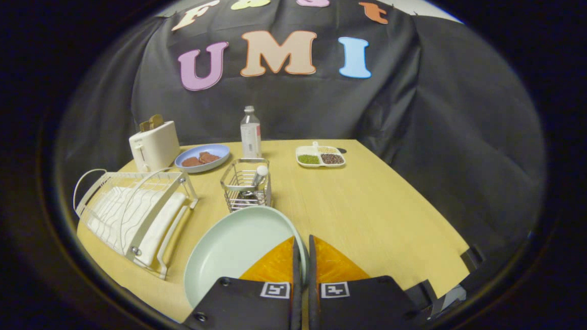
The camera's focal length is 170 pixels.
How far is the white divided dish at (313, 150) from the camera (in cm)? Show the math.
Physical size ≈ 16.1 cm
Edges: (295, 154), (341, 154)
Apparent size = 341 − 295 = 46 px
Distance from the camera = focal length × physical size / apparent size = 170 × 16.1 / 46 = 59.5 cm
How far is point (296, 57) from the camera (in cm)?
60.2
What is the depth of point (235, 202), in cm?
28.8
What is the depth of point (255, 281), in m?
0.068
